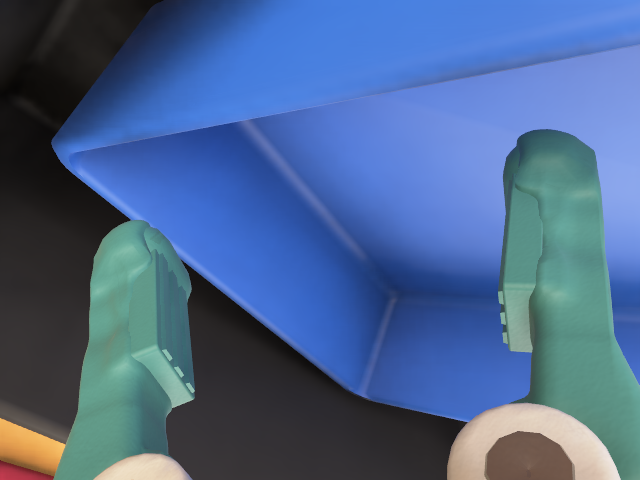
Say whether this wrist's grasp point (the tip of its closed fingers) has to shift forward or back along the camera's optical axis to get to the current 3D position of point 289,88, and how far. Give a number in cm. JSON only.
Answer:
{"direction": "back", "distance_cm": 3.1}

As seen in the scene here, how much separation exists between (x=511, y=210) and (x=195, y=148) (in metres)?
0.12

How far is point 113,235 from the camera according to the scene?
0.385 ft

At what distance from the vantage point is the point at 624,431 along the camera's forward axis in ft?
0.21

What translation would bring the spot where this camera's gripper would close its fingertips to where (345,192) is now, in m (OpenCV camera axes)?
(0.007, -0.013, 0.091)

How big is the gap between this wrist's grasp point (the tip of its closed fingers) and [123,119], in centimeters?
5.2

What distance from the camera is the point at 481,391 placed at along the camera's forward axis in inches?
8.94

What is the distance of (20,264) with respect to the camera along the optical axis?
0.18 meters

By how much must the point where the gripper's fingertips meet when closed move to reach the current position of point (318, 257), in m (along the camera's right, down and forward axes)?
(-0.004, 0.013, 0.110)

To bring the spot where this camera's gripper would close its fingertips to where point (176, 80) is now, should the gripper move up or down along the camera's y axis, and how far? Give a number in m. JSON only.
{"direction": "up", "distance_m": 0.029}

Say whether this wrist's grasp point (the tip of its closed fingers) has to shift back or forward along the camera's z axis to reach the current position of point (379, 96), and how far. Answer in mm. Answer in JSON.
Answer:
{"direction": "forward", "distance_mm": 40}

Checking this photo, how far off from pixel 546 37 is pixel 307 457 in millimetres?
193

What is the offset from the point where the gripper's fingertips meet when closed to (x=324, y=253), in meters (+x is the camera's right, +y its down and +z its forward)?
(-0.001, 0.011, 0.113)

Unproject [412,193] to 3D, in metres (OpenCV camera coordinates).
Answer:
(0.033, -0.017, 0.199)

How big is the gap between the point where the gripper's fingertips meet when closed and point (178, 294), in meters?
0.04

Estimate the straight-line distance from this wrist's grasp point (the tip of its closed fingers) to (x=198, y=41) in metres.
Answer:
0.05

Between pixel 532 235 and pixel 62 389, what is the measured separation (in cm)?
14.5

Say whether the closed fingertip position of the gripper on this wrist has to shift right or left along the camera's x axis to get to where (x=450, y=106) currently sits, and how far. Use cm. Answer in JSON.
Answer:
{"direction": "right", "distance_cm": 3.4}

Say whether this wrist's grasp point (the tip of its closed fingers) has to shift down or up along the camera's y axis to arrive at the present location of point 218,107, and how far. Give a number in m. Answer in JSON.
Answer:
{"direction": "up", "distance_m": 0.020}

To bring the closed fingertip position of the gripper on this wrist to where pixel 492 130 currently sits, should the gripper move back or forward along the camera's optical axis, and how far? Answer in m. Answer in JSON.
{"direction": "forward", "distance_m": 0.035}
